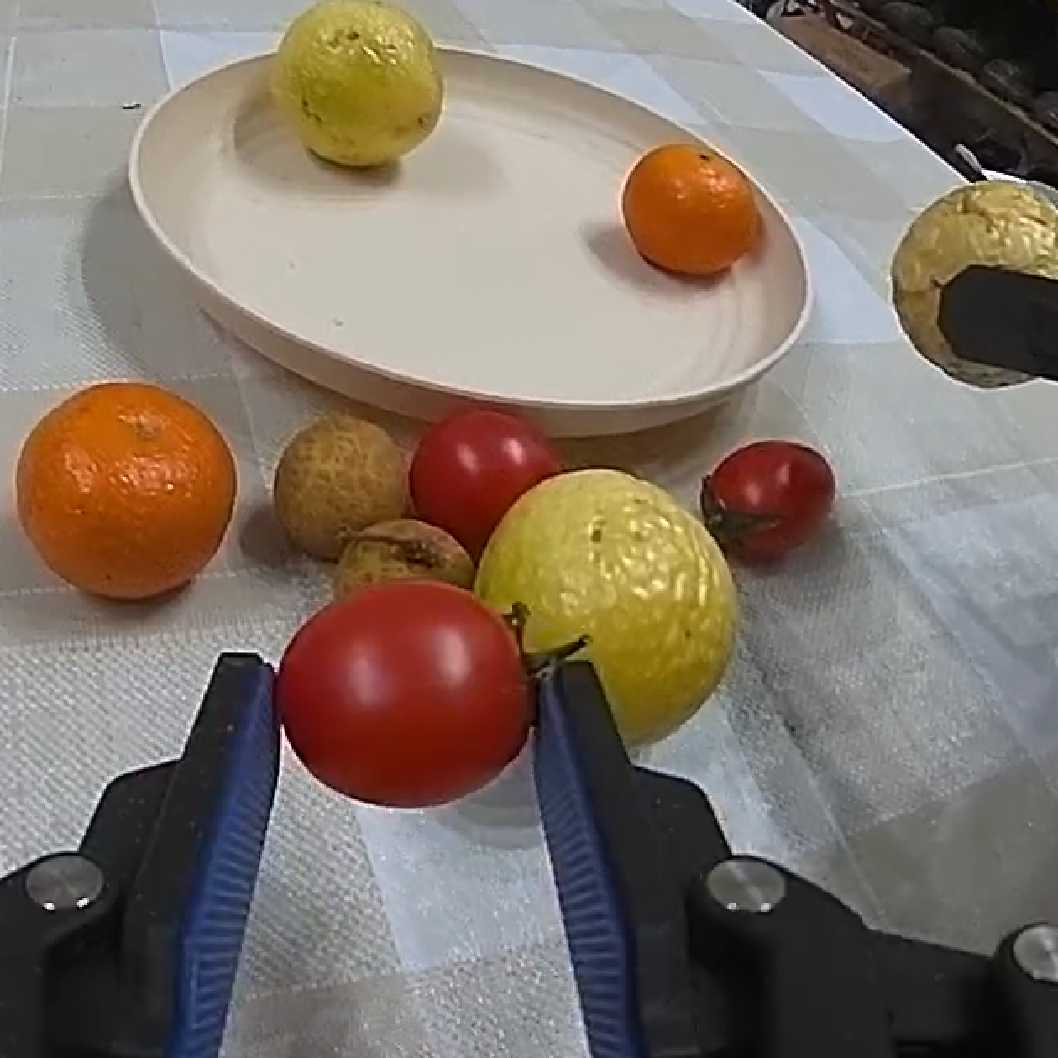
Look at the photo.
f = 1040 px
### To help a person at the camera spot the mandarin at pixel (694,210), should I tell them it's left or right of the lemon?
right

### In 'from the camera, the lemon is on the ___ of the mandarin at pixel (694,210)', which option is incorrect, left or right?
right

